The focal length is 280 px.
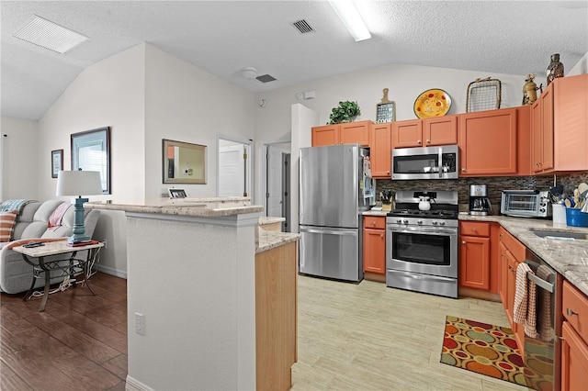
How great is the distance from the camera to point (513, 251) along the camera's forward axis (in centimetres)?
230

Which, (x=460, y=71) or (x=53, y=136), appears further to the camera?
(x=53, y=136)

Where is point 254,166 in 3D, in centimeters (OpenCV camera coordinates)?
(-77, -57, 555)

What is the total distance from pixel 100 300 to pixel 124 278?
2.55 feet

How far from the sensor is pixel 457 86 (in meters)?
3.79

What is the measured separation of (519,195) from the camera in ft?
10.4

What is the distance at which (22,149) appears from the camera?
17.8ft

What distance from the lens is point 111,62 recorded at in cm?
401

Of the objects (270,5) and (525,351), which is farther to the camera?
(270,5)

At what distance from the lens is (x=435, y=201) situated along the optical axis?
379 cm

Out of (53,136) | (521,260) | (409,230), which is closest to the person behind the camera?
(521,260)

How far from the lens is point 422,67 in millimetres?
4000

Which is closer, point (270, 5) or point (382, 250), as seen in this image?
point (270, 5)

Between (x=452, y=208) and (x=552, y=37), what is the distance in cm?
201

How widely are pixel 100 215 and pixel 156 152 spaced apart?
1439 millimetres

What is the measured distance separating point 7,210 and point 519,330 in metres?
6.77

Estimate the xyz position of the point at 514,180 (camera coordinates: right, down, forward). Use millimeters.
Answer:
(2726, -188, 3473)

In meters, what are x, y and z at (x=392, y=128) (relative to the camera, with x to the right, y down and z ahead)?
(1.36, -0.92, 3.87)

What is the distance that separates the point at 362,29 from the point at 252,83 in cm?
242

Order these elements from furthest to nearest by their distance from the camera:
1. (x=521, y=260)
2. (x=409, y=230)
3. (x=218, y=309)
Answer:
1. (x=409, y=230)
2. (x=521, y=260)
3. (x=218, y=309)

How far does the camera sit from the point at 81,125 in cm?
454

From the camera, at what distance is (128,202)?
5.47ft

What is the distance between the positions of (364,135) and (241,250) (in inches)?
128
